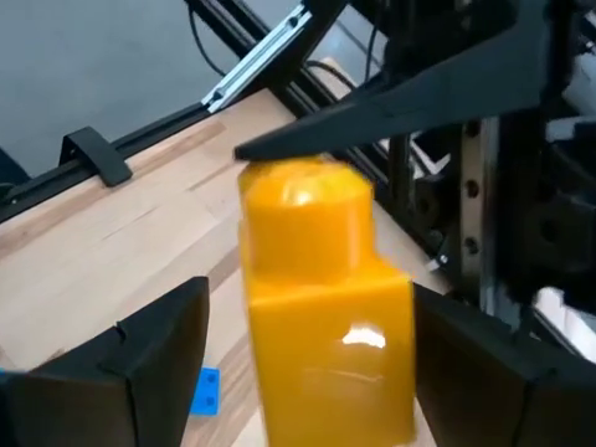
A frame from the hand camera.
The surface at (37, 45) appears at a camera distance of 1.37 m.
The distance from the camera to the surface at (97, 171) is 0.33 m.
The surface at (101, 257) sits 0.30 m from the camera.
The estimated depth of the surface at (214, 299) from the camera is 0.34 m.
